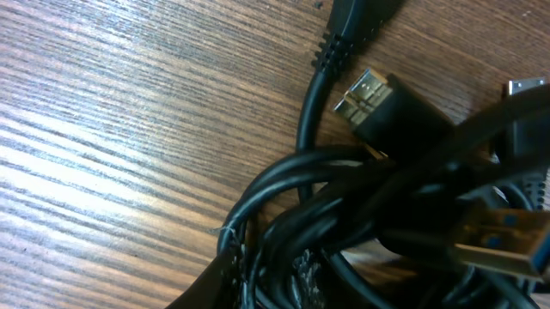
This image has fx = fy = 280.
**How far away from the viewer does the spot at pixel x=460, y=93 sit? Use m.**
0.096 m.

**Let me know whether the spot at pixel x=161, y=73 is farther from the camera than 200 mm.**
Nope.

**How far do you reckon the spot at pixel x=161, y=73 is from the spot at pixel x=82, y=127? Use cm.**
Estimated: 3.4 cm.

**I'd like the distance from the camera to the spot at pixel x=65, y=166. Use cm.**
Its depth is about 9.9 cm.

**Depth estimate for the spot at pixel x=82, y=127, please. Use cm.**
It's roughly 9.4 cm from the lens.

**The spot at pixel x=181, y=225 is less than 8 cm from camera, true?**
Nope.

